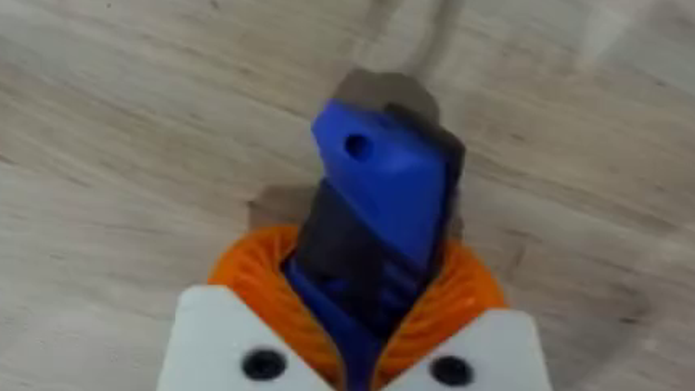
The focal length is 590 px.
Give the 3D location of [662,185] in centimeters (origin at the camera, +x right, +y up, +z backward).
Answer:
(10.5, 0.3, -19.7)

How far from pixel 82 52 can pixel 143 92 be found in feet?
0.067

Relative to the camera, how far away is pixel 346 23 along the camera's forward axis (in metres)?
0.173

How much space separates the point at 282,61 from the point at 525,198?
91 mm

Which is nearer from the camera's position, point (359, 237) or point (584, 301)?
point (359, 237)

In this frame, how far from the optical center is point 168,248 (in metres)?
0.202

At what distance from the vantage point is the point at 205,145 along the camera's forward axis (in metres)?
0.187

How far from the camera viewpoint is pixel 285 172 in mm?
192

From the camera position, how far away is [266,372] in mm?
132

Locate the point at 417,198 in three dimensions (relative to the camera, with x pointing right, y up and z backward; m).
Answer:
(0.020, -0.001, -0.167)

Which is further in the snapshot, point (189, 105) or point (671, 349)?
point (671, 349)

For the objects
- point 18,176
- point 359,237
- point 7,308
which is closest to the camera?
point 359,237

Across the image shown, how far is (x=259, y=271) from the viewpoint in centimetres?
17.1

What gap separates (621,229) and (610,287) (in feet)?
0.077

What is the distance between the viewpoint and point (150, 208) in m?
0.195

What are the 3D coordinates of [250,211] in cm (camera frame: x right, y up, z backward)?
(-3.3, -0.5, -19.7)

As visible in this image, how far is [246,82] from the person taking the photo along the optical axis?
0.180 metres

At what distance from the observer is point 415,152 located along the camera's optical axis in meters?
0.166

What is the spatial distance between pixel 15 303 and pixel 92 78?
0.091 m

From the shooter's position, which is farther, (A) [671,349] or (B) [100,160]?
(A) [671,349]

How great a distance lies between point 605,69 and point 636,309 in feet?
0.305

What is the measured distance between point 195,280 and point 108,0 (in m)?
0.095

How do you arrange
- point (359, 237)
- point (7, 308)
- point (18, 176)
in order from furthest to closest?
point (7, 308)
point (18, 176)
point (359, 237)
